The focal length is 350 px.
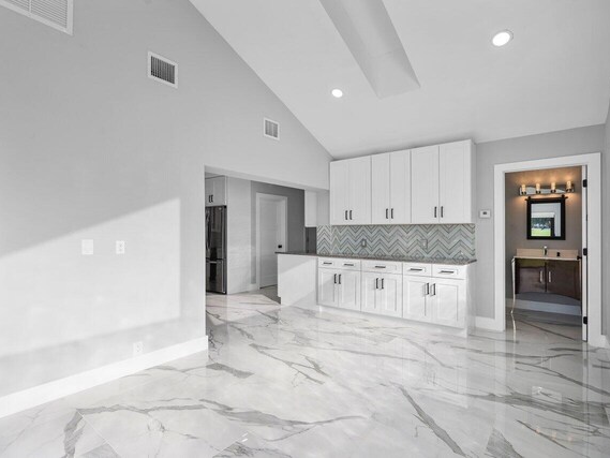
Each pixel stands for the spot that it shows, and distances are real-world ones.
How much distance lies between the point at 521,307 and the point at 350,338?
327 cm

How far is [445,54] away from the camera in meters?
3.33

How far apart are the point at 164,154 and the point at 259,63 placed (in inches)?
65.6

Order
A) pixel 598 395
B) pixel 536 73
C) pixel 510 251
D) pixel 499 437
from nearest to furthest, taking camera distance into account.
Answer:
1. pixel 499 437
2. pixel 598 395
3. pixel 536 73
4. pixel 510 251

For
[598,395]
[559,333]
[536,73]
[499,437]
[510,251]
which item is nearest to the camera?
[499,437]

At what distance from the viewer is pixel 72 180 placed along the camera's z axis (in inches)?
108

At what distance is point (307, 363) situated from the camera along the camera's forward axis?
10.7 ft

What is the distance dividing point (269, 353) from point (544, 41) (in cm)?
386

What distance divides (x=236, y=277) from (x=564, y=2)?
6.15m

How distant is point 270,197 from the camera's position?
7.70 metres

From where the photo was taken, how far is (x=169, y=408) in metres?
2.47

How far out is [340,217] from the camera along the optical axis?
218 inches

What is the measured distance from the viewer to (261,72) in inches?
167

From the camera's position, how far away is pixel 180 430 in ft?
7.19

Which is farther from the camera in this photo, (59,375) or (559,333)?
(559,333)

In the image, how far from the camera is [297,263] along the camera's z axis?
566 centimetres

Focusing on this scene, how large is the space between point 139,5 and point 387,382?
390 centimetres

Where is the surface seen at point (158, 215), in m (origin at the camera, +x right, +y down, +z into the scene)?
(-1.38, -0.13, 3.30)

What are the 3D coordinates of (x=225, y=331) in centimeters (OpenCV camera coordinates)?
(-98, 127, 431)

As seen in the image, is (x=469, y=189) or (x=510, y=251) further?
(x=510, y=251)

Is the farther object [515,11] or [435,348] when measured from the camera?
[435,348]

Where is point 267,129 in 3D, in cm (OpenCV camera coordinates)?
(-48, -128, 445)

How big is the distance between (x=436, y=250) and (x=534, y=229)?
1.78 m
